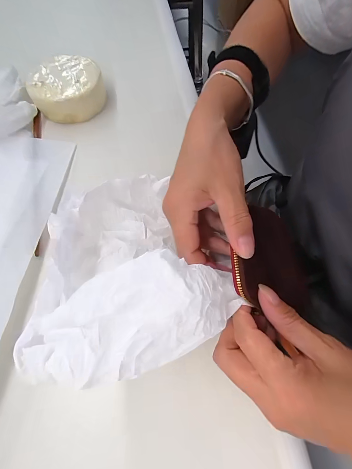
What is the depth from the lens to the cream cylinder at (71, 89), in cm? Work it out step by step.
Edges: (26, 88), (105, 88)
True size across the line of sight ≈ 11.1 cm
Size in the image = 105 - 26 = 79 px
Focal length ≈ 230 px
Distance = focal length * true size / size in the image = 230 * 11.1 / 79 = 32.3 cm
